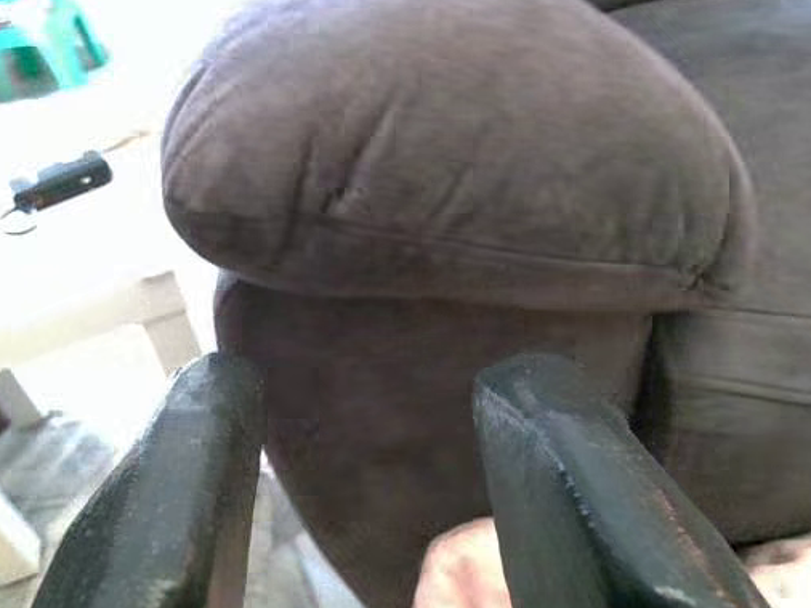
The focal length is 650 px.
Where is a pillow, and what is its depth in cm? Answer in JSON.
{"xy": [406, 125], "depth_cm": 22.0}
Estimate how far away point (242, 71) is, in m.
0.232
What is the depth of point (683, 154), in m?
0.239
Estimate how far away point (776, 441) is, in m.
0.317
